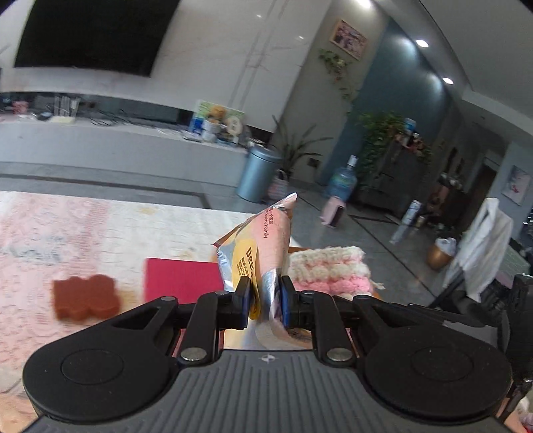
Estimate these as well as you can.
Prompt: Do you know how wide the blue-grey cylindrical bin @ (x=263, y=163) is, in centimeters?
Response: 22.3cm

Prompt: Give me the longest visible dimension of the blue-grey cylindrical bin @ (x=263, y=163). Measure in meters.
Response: 0.413m

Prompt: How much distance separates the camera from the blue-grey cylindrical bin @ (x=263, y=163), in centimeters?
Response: 176.3cm

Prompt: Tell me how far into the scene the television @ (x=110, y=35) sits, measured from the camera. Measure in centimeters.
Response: 103.8cm

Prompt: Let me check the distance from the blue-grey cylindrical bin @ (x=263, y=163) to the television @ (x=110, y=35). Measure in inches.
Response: 58.2in

